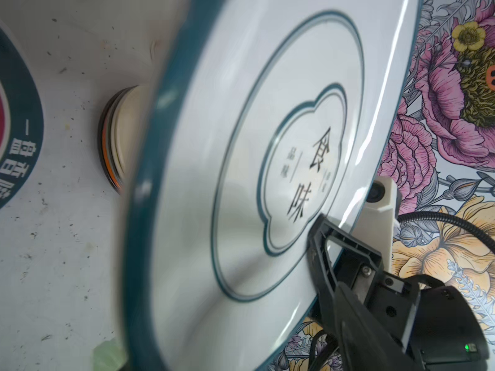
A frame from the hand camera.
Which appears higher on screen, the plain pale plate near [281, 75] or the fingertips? The plain pale plate near [281, 75]
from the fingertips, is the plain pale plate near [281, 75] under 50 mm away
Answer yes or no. No
